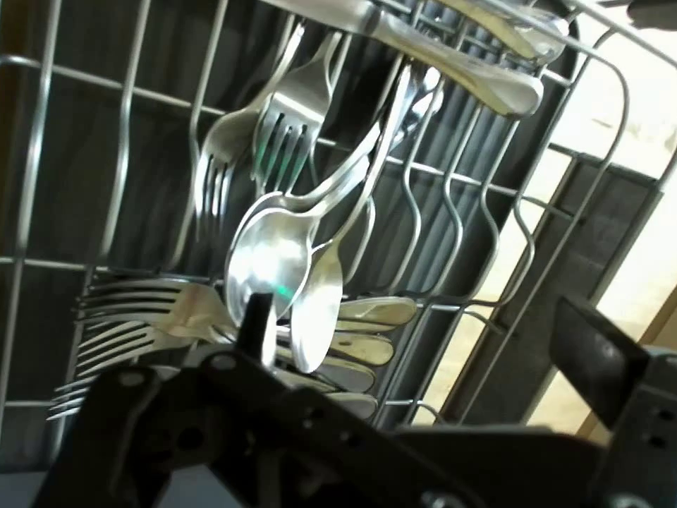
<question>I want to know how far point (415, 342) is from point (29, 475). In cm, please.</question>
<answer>I get 25.0cm.</answer>
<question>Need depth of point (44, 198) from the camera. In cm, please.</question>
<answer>Somewhere near 23.8cm.</answer>
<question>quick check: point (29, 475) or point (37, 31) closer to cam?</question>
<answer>Point (37, 31), by the look of it.</answer>
